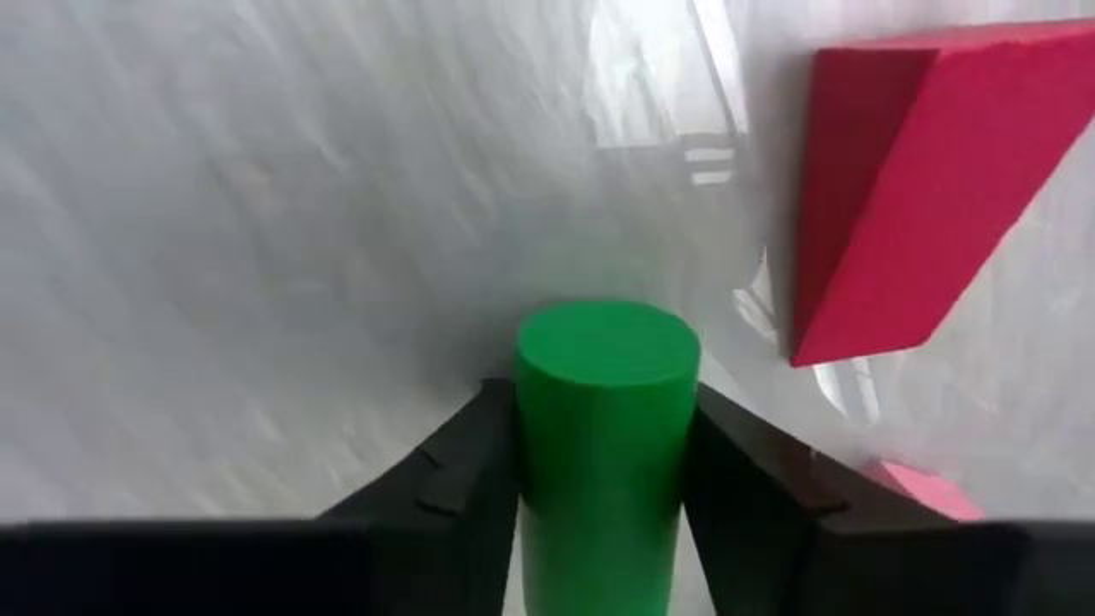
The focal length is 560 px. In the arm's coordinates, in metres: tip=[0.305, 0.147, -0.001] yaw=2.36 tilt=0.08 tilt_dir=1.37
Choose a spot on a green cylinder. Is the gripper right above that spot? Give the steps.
Green cylinder: at (608, 447)
Going straight down, the gripper lands at: (599, 401)
Error right in the picture ≈ -0.003 m
Error up in the picture ≈ 0.010 m (measured in the arm's xy plane; from this camera angle, the point appears below the landing spot)
Picture right, in the arm's axes = (cos(yaw), sin(yaw)) = (cos(2.36), sin(2.36)) = (-0.710, 0.704)
Picture up, in the arm's axes = (-sin(yaw), cos(yaw)) = (-0.704, -0.710)
Move = error right * picture right + error up * picture up = -0.003 * (-0.710, 0.704) + 0.010 * (-0.704, -0.710) = (-0.005, -0.009) m
Target = tip + move = (0.305, 0.147) + (-0.005, -0.009) = (0.300, 0.138) m
Distance to move = sqrt((-0.005)^2 + (-0.009)^2) = 0.010 m
Lined up (within 0.02 m)? 0.010 < 0.02, so yes
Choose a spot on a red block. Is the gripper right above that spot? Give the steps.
Red block: at (907, 190)
Going straight down, the gripper lands at: (599, 401)
Error right in the picture ≈ 0.040 m
Error up in the picture ≈ 0.044 m
Picture right, in the arm's axes = (cos(yaw), sin(yaw)) = (cos(2.36), sin(2.36)) = (-0.710, 0.704)
Picture up, in the arm's axes = (-sin(yaw), cos(yaw)) = (-0.704, -0.710)
Move = error right * picture right + error up * picture up = 0.040 * (-0.710, 0.704) + 0.044 * (-0.704, -0.710) = (-0.059, -0.003) m
Target = tip + move = (0.305, 0.147) + (-0.059, -0.003) = (0.246, 0.144) m
Distance to move = sqrt((-0.059)^2 + (-0.003)^2) = 0.059 m
Lined up (within 0.02 m)? 0.059 >= 0.02, so no
